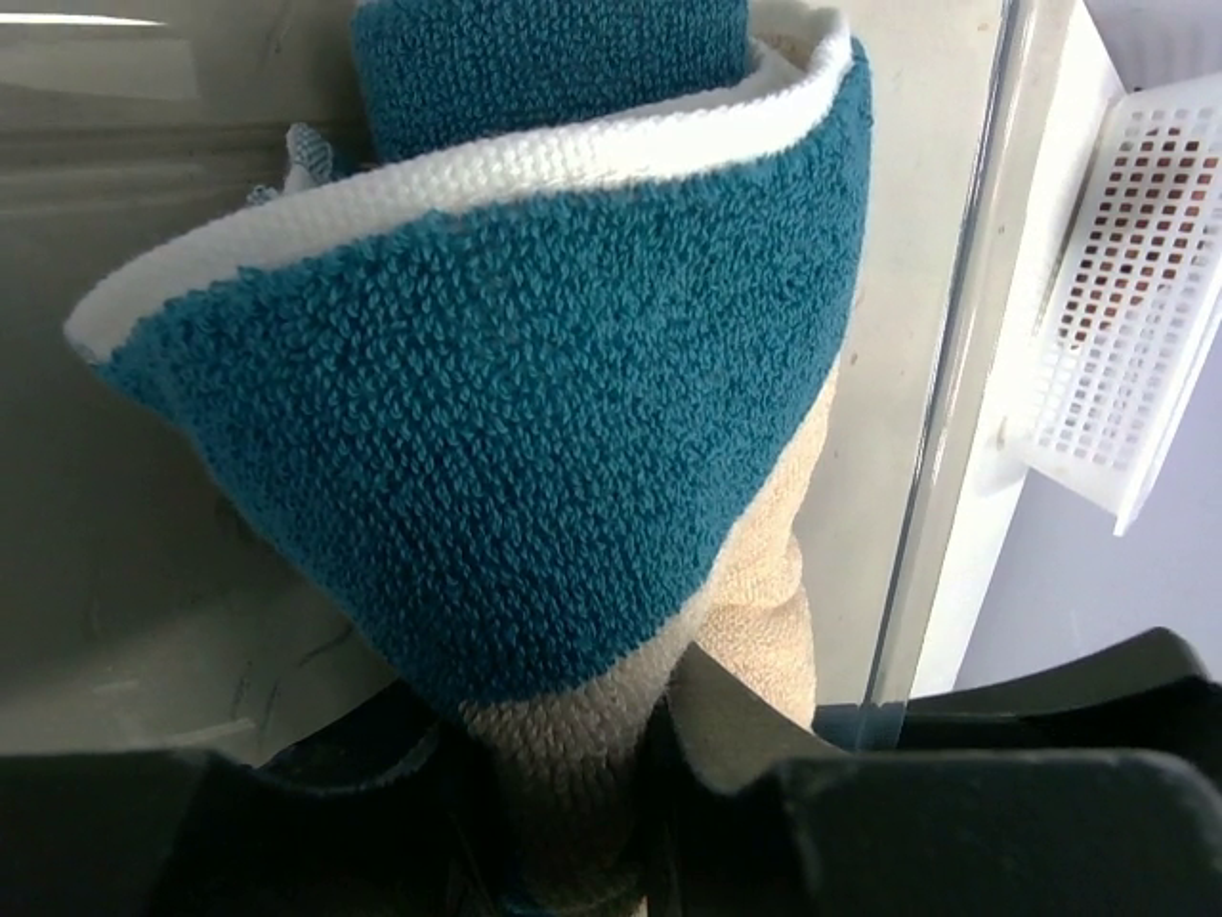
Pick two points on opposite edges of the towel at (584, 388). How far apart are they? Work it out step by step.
Real size ~ 7.3 cm
Endpoints: (324, 588), (868, 170)
Apparent size = sqrt((868 - 324)**2 + (588 - 170)**2) = 686 px
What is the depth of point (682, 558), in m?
0.077
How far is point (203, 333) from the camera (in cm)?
6.0
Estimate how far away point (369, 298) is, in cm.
5.9
